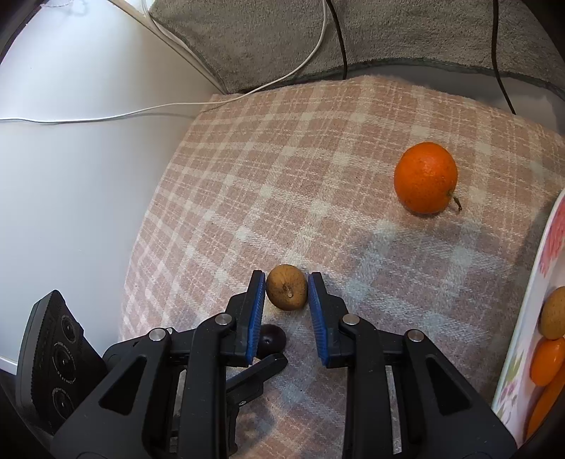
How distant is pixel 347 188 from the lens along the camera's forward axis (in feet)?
0.446

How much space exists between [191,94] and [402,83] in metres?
0.290

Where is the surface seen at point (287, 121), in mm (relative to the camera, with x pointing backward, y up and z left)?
(-187, 93, -4)

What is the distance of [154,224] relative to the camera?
258mm

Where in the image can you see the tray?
[530,307]

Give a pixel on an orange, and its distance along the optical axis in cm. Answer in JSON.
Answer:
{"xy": [425, 178], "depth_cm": 8.4}

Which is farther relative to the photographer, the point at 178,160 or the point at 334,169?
the point at 178,160

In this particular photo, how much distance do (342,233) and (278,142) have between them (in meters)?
0.103

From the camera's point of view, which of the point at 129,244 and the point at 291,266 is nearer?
the point at 291,266

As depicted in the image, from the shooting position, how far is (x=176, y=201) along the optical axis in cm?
24.4

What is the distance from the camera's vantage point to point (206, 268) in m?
0.178

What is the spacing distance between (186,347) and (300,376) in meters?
0.080

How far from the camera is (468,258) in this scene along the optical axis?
8.4cm

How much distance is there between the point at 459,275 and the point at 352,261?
0.210ft

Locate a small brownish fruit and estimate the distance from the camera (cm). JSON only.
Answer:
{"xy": [286, 287], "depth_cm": 11.9}

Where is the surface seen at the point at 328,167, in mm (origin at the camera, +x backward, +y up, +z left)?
(-149, 39, -32)

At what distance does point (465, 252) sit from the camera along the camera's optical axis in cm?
8.6

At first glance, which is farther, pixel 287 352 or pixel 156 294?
pixel 156 294

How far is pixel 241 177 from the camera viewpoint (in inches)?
7.54

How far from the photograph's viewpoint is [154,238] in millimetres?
246
